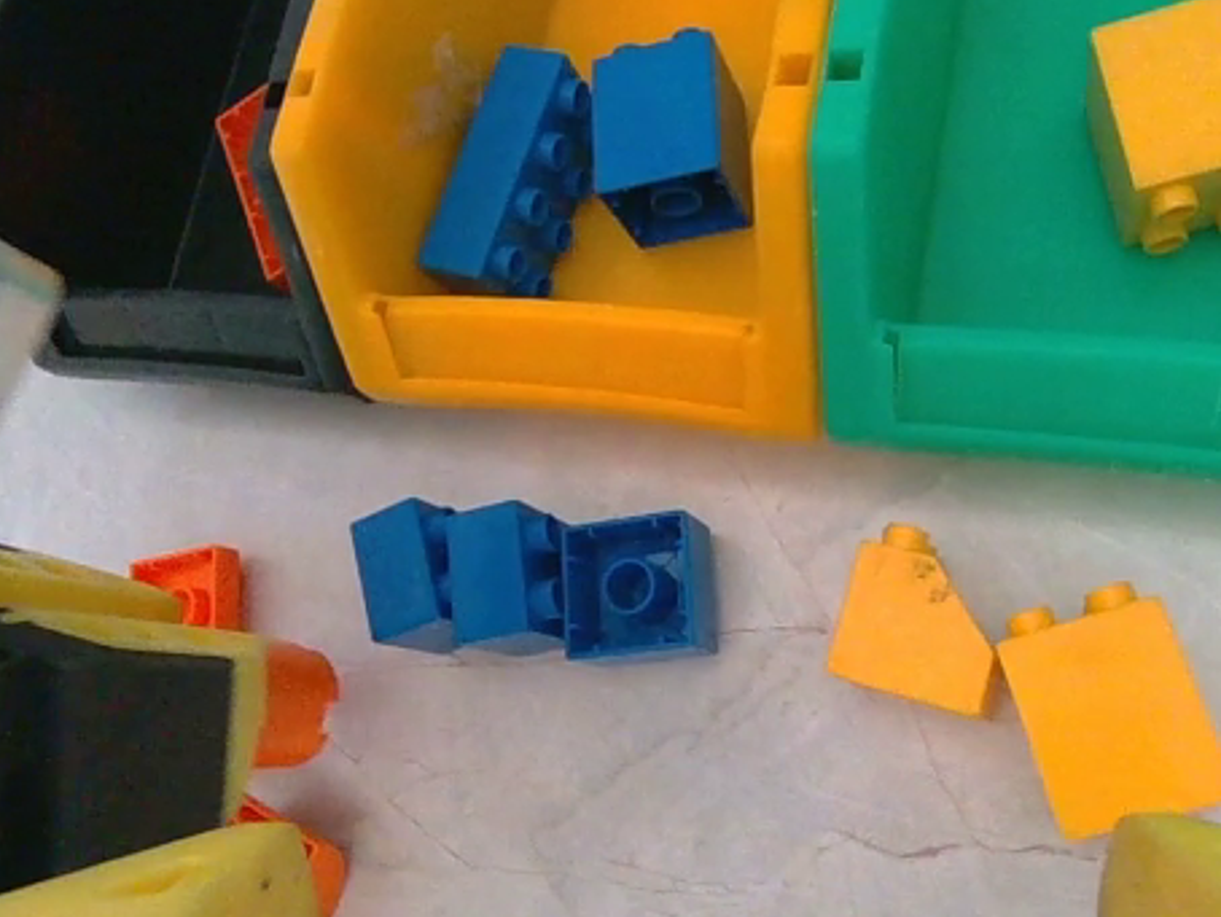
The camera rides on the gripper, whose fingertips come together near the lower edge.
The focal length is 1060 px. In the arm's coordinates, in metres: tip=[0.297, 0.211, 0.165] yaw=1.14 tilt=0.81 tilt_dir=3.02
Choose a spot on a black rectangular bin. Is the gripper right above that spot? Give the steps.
Black rectangular bin: pixel (135, 9)
Going straight down, the gripper lands at: (916, 833)
Gap right in the picture ≈ -0.213 m
Gap up in the picture ≈ 0.241 m
Picture right, in the arm's axes = (cos(yaw), sin(yaw)) = (cos(1.14), sin(1.14)) = (0.418, 0.909)
Picture up, in the arm's axes = (-sin(yaw), cos(yaw)) = (-0.909, 0.418)
Move = gap right * picture right + gap up * picture up = -0.213 * (0.418, 0.909) + 0.241 * (-0.909, 0.418) = (-0.308, -0.093) m
Target = tip + move = (0.297, 0.211) + (-0.308, -0.093) = (-0.011, 0.118) m
Length of the move = sqrt((-0.308)^2 + (-0.093)^2) = 0.322 m
Lined up (within 0.02 m)? 0.322 >= 0.02, so no
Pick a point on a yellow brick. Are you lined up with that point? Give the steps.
Yellow brick: pixel (1192, 122)
Going straight down, the gripper lands at: (916, 833)
Gap right in the picture ≈ 0.071 m
Gap up in the picture ≈ 0.138 m
Picture right, in the arm's axes = (cos(yaw), sin(yaw)) = (cos(1.14), sin(1.14)) = (0.418, 0.909)
Picture up, in the arm's axes = (-sin(yaw), cos(yaw)) = (-0.909, 0.418)
Move = gap right * picture right + gap up * picture up = 0.071 * (0.418, 0.909) + 0.138 * (-0.909, 0.418) = (-0.096, 0.122) m
Target = tip + move = (0.297, 0.211) + (-0.096, 0.122) = (0.201, 0.333) m
Length of the move = sqrt((-0.096)^2 + 0.122^2) = 0.155 m
Lined up (within 0.02 m)? 0.155 >= 0.02, so no
